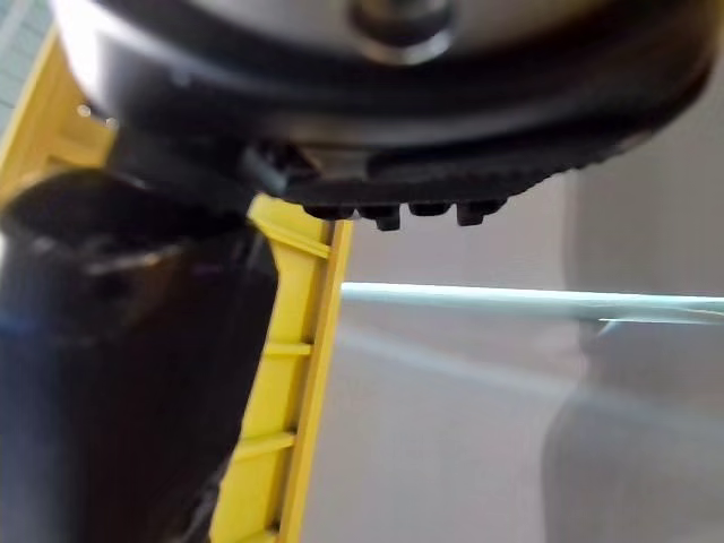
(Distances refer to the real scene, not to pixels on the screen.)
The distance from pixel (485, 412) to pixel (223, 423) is 83.5 cm.
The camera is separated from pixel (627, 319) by 70.9 cm.
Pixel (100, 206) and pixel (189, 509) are 5.6 cm apart.
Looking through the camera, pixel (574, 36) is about 4.4 cm away.
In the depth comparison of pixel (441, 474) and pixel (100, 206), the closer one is pixel (100, 206).
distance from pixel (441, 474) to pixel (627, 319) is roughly 53.5 cm
